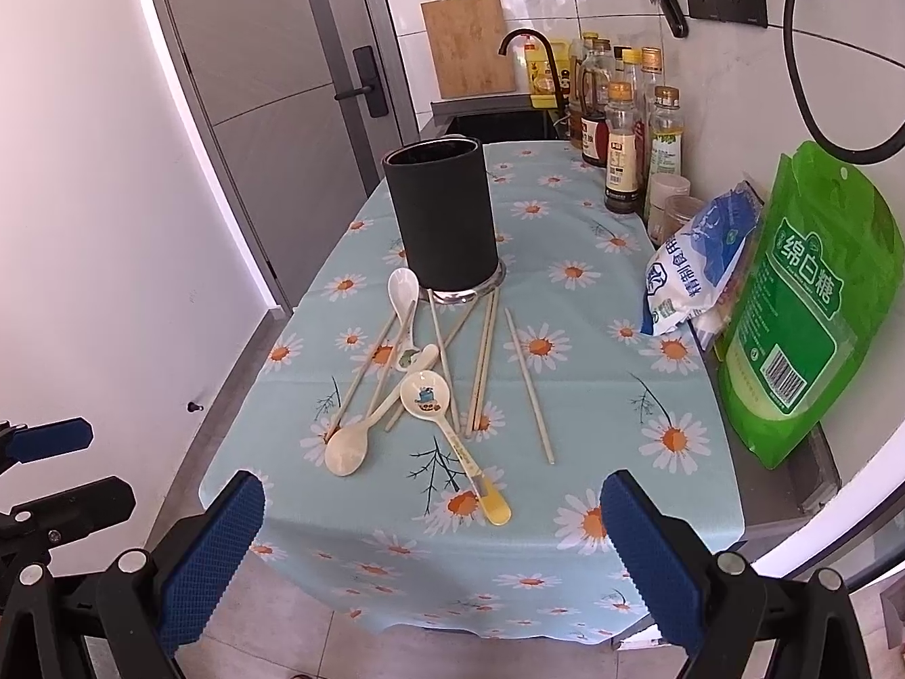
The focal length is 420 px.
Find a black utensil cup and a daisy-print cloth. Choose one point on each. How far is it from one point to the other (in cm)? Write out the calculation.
Black utensil cup: at (438, 185), depth ≈ 37.4 cm
Daisy-print cloth: at (393, 543), depth ≈ 29.3 cm
Difference in the image plane ≈ 30.8 cm
Depth difference = 37.4 − 29.3 = 8.1 cm
Straight-line distance = √(difference in the image plane² + depth difference²) = √(30.8² + 8.1²) = 31.8 cm
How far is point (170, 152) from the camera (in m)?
1.313
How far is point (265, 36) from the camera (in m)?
1.091
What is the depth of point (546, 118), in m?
1.118
